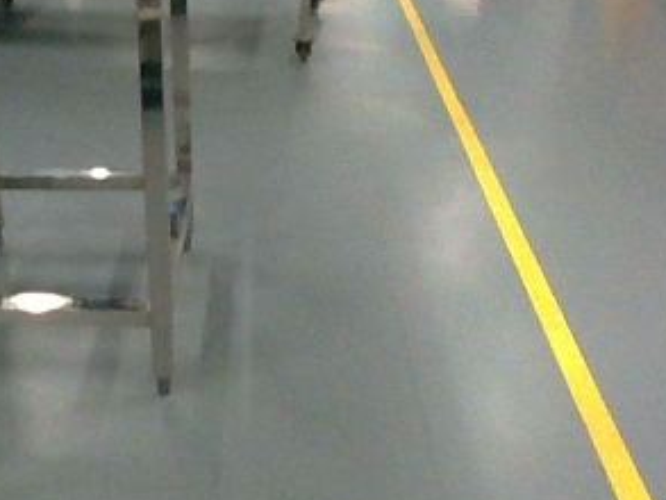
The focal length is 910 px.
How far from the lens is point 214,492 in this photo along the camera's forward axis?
4.817 ft

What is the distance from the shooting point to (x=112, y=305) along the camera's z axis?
1608mm

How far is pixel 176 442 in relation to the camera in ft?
5.139

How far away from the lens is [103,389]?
1.687 metres
